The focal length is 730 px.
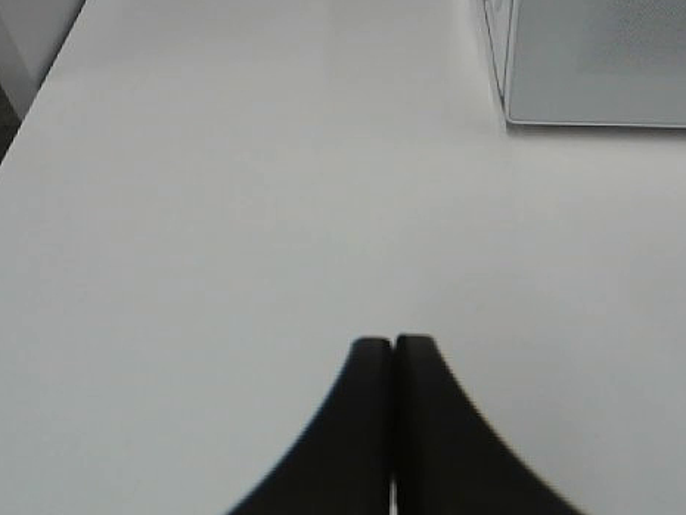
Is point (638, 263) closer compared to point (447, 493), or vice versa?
point (447, 493)

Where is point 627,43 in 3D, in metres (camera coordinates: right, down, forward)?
(0.181, -0.136, 0.446)

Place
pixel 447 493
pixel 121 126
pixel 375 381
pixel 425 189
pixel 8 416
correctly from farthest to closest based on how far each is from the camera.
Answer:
1. pixel 121 126
2. pixel 425 189
3. pixel 8 416
4. pixel 375 381
5. pixel 447 493

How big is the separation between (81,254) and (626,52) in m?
0.376

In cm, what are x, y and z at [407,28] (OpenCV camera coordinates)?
(5.6, -19.7, 61.4)

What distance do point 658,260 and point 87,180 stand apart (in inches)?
15.42

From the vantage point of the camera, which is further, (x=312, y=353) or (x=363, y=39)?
(x=363, y=39)

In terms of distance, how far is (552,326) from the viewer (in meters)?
0.420

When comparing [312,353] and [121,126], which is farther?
[121,126]

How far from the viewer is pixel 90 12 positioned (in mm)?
670

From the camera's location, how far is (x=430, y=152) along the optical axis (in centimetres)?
51.8

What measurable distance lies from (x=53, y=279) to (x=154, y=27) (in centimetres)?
27.5

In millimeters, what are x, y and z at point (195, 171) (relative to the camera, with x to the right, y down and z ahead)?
(-106, -62, 528)

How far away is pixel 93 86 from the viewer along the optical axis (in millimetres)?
602

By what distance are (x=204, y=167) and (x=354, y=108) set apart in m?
0.122

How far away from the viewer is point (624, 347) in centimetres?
40.8

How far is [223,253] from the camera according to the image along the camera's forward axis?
479mm

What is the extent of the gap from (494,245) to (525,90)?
111mm

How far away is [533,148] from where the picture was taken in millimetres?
510

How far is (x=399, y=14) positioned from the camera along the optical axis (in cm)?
62.7

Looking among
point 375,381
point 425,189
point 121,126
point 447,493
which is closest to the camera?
point 447,493

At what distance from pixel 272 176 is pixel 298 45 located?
15.5cm

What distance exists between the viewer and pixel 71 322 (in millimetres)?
458
